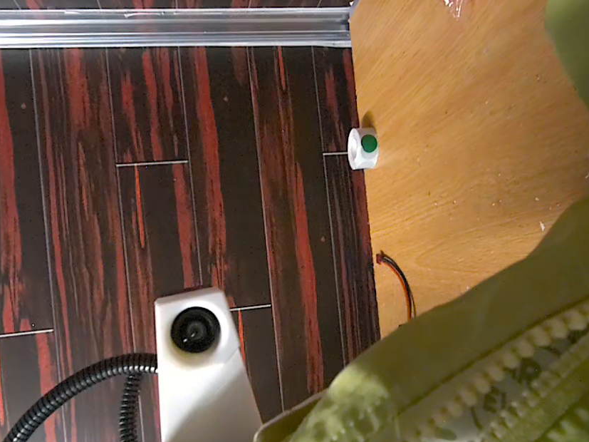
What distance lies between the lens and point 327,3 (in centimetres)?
82.9

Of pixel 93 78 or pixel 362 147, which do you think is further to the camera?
pixel 93 78

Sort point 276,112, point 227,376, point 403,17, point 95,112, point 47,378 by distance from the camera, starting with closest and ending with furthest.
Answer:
point 227,376, point 403,17, point 47,378, point 95,112, point 276,112

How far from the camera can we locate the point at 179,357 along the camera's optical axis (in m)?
0.195

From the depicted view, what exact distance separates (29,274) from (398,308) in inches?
21.56

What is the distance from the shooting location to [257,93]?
828 mm

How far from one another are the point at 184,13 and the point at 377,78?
0.322 meters

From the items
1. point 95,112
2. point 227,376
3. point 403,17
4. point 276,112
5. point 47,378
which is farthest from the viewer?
point 276,112

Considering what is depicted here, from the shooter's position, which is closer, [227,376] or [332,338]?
[227,376]

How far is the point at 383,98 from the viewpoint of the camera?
0.688 meters

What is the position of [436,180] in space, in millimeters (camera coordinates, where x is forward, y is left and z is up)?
(557, -159, 38)

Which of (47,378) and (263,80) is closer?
(47,378)

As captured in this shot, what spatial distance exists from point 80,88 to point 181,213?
9.33 inches

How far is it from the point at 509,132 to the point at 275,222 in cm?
43.3

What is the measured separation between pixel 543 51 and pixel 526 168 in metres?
0.082

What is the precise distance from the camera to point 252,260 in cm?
78.3

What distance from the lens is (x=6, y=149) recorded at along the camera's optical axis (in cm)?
72.4

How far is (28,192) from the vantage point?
72.0 cm

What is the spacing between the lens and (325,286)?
2.641 feet

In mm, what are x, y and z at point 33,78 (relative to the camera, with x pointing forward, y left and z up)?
(750, 400, 199)

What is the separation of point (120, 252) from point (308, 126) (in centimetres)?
36.6

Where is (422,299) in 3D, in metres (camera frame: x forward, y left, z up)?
(0.592, -0.158, -0.094)

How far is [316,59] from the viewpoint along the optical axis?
2.830ft
